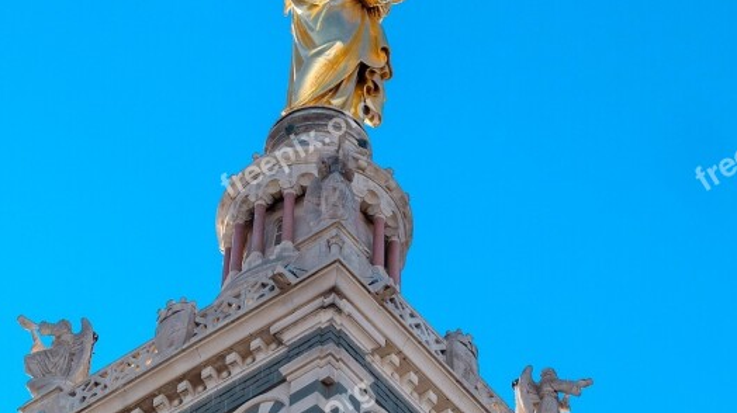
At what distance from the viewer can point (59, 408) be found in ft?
150

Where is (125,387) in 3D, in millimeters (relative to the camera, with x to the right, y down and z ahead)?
(-4380, 3263, 44811)

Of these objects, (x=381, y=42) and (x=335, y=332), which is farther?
(x=381, y=42)

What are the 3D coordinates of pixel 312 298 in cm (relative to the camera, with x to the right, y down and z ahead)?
(-99, 164, 4413)

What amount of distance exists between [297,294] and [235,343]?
1410mm

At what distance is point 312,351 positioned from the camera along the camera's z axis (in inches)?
1697

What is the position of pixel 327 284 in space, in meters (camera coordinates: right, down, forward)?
(-0.74, 1.39, 44.16)

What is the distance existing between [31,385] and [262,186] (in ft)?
23.8

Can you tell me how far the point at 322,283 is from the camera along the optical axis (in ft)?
145

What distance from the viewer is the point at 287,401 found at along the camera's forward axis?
140 ft

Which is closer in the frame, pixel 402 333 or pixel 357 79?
pixel 402 333

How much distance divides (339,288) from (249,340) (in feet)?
6.14

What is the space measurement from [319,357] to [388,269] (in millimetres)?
8246

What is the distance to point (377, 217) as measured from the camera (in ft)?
167

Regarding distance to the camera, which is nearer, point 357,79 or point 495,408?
point 495,408

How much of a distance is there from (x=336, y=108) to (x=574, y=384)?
29.4 ft

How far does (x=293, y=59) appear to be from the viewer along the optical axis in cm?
5606

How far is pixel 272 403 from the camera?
42878mm

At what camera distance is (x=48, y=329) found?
48.3 m

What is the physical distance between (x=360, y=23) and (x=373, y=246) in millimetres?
7359

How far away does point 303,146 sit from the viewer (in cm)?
5173
